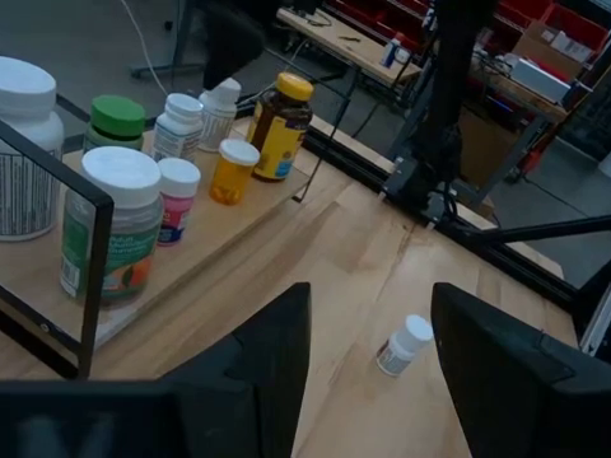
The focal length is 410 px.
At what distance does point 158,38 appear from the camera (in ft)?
10.633

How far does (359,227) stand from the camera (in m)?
0.675

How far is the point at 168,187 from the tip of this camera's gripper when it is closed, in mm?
303

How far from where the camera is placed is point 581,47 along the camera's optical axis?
2.374 meters

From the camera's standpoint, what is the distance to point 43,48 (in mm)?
2475

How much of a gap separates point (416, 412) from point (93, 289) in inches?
13.22

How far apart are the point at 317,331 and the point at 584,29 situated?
3335mm

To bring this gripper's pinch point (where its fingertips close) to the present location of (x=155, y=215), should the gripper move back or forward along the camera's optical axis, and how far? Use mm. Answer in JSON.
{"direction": "forward", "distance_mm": 203}

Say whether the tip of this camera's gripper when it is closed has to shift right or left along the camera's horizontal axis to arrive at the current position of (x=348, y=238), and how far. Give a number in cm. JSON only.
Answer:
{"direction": "right", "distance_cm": 4.8}

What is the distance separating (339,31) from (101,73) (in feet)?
4.680

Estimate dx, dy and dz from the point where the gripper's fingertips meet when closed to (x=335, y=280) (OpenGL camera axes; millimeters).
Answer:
(22, -48, -437)

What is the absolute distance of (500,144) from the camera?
2613 mm

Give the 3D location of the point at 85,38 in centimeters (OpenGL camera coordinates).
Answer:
(-141.7, 123.6, -279.1)

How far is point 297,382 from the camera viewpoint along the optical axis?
0.088 m

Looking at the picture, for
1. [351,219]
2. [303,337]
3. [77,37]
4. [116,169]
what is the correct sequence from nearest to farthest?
[303,337], [116,169], [351,219], [77,37]

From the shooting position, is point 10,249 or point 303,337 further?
point 10,249

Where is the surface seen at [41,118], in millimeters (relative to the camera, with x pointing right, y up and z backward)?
(-189, 79, -312)

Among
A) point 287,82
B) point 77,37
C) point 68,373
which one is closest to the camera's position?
point 68,373

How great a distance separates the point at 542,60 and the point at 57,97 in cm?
269.6

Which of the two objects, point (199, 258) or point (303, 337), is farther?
point (199, 258)

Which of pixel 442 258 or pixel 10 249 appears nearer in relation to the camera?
pixel 10 249

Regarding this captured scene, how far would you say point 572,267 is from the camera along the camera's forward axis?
2689 millimetres

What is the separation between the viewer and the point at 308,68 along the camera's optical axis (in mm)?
3803

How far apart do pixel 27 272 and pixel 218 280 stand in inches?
7.04

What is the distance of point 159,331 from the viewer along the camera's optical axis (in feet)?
1.290

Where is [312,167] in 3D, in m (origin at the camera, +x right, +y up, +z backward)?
(0.015, 0.114, -0.767)

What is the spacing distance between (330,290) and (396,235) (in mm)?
224
